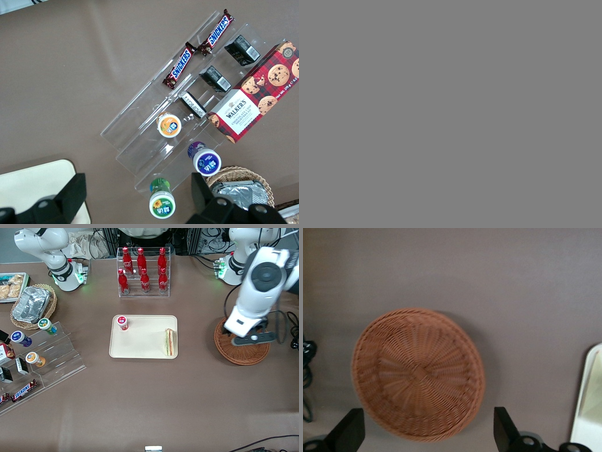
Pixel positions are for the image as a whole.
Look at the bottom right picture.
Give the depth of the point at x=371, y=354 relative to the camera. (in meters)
0.515 meters.
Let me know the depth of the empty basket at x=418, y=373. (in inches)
20.3 inches.
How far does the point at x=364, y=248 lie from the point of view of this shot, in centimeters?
50.0 centimeters.
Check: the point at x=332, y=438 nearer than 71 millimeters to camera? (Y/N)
N.
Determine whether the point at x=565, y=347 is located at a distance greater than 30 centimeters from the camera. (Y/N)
Y.
